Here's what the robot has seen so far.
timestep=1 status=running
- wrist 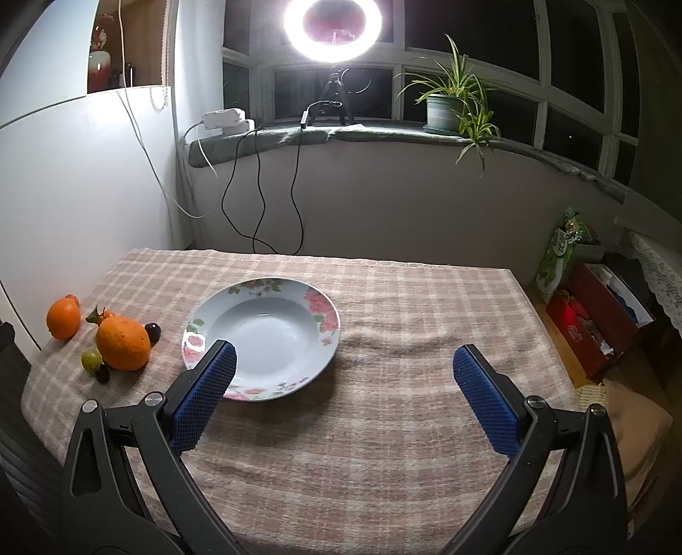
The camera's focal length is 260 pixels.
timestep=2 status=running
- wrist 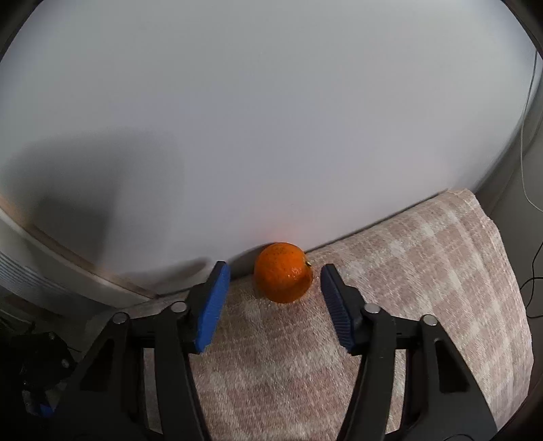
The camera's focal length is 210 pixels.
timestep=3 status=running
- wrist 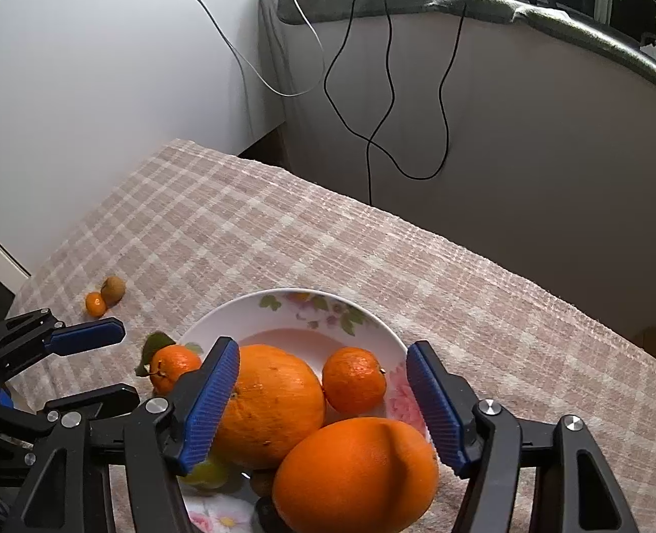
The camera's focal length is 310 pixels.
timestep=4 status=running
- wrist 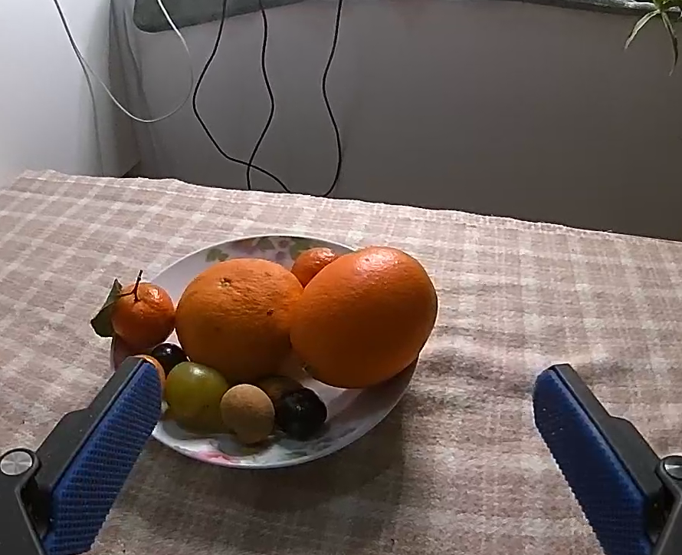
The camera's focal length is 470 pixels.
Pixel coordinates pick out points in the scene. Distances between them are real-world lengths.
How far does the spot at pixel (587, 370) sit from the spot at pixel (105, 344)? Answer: 0.321 m
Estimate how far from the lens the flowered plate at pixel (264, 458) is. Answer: 0.204 m
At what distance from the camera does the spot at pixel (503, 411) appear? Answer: 0.253 m
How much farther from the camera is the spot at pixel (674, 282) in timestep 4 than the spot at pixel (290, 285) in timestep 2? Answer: 0.215 m
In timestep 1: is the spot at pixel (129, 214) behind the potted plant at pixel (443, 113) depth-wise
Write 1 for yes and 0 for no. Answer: 0
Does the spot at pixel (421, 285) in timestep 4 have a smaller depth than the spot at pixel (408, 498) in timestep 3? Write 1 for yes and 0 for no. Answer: 0
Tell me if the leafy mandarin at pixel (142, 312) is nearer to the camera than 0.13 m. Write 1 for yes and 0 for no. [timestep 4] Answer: 0
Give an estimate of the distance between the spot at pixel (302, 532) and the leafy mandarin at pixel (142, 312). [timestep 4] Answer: 0.142 m
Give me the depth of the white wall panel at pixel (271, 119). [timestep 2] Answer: 0.065 m
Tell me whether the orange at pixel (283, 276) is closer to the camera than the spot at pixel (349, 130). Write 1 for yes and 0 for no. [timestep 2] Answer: 0
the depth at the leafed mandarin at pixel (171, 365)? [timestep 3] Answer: 0.156 m
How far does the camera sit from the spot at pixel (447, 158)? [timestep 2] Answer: 0.123 m
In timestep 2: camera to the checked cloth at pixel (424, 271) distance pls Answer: 0.123 m
